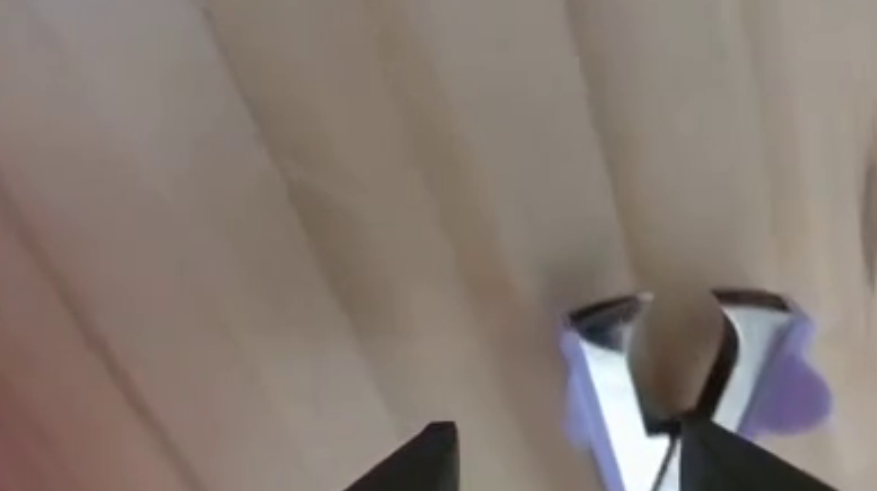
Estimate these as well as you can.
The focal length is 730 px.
Query: What's the left-right separation from the fingertips to the purple staple remover? Answer in a sentence.
Result: Compared with the fingertips, the purple staple remover sits off to the side by 1.4 inches to the right.
Query: How far in the gripper's pointing direction does the purple staple remover lie beyond the fingertips? Answer in a sentence.
Result: Along the gripper's pointing direction, the purple staple remover lies ahead of the fingertips by 0.9 inches.
